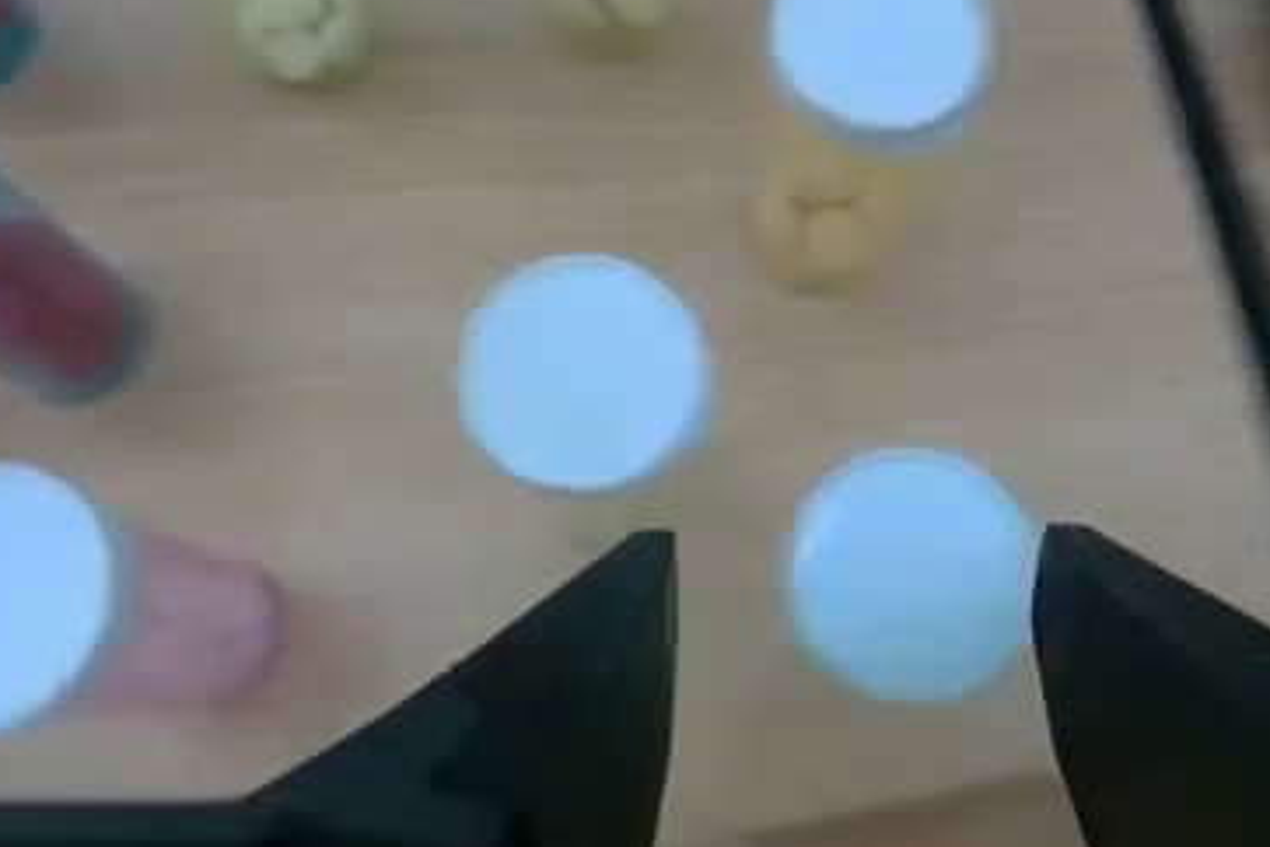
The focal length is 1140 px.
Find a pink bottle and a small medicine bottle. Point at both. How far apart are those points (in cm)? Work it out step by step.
Pink bottle: at (26, 610), depth ≈ 11.1 cm
Small medicine bottle: at (883, 29), depth ≈ 13.8 cm
Difference in the image plane ≈ 10.9 cm
Depth difference = 13.8 - 11.1 = 2.7 cm
Distance = sqrt(difference in the image plane^2 + depth difference^2) = sqrt(10.9^2 + 2.7^2) = 11.2 cm
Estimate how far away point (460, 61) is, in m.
0.200
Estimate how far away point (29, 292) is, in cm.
15.1
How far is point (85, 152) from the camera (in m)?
0.188
